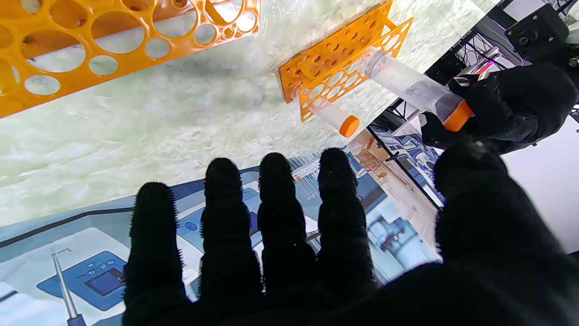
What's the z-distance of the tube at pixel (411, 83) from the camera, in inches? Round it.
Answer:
10 in or so.
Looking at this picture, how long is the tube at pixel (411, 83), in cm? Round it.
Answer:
I'd guess 12 cm.
